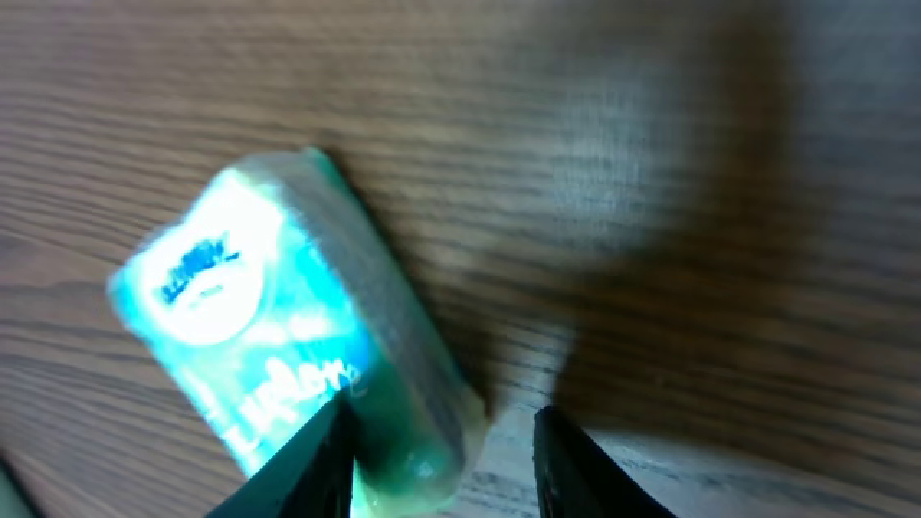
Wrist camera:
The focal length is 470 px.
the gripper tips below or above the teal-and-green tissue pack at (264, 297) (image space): below
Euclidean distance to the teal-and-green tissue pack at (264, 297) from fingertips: 46 mm
